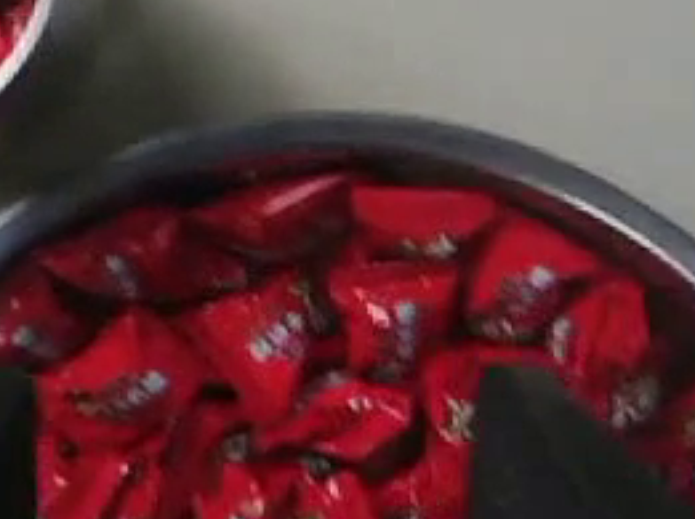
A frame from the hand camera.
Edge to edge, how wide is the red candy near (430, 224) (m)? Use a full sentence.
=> The real width of the red candy near (430, 224) is roughly 0.015 meters.
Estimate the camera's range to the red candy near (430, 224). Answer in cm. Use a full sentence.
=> The red candy near (430, 224) is at a depth of 27.1 centimeters.
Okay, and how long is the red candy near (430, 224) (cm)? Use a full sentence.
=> The maximum extent of the red candy near (430, 224) is roughly 2.7 centimeters.
